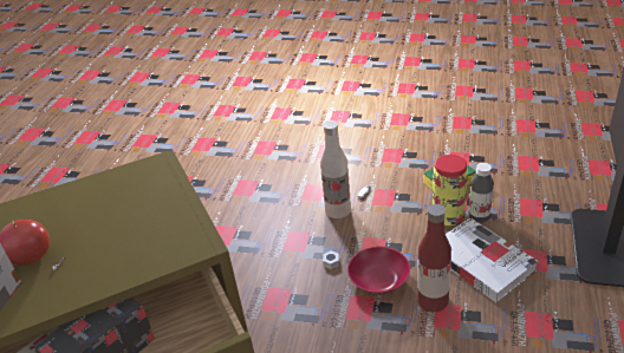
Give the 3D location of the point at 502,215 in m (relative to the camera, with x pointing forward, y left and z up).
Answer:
(1.392, -0.423, -0.087)

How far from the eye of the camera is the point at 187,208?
3.291ft

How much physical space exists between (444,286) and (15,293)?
0.696m

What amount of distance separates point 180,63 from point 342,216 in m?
0.946

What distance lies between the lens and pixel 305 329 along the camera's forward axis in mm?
1198

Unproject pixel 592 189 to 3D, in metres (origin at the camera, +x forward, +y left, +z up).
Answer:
(1.432, -0.646, -0.030)

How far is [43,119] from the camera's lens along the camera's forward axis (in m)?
1.894

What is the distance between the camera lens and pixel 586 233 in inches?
51.53

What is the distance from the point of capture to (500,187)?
1.469 meters

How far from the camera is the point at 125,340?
0.888 metres

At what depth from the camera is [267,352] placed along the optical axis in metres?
1.166

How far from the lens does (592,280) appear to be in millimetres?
1206

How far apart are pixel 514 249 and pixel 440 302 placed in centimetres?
20.8

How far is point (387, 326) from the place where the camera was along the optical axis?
1184mm

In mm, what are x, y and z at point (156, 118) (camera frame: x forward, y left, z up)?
(1846, 434, 162)
